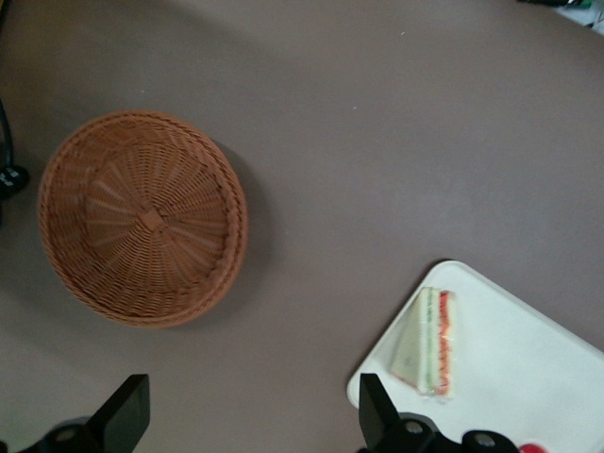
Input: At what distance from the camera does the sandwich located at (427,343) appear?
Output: Approx. 18.3in
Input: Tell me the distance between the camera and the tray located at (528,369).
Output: Approx. 20.4in
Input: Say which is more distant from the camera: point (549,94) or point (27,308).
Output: Point (27,308)
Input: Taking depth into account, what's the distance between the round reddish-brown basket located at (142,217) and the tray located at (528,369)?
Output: Approx. 23.3in
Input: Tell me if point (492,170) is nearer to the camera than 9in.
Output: No
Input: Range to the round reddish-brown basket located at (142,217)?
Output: Approx. 20.4in
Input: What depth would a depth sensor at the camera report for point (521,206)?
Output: Approx. 19.3in
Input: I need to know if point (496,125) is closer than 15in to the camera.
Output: No
